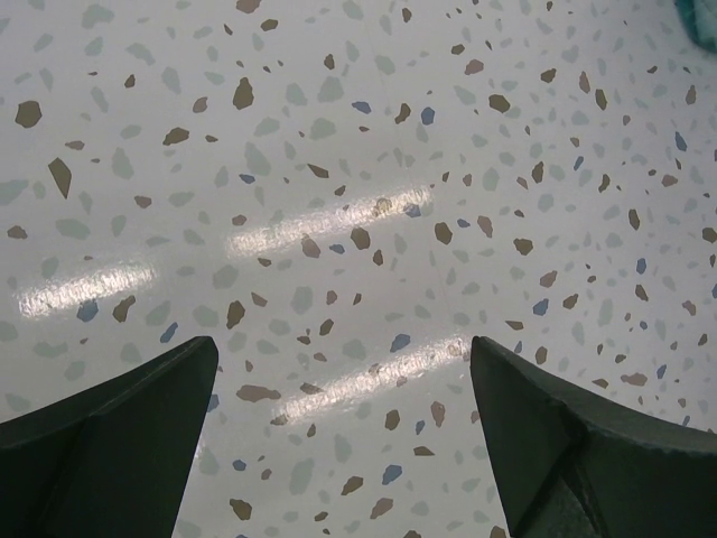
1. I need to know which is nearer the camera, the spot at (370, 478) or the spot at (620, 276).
the spot at (370, 478)
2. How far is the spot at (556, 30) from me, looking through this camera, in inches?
around 15.9 in
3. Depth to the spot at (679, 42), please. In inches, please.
around 17.5 in
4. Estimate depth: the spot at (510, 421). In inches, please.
around 4.3 in
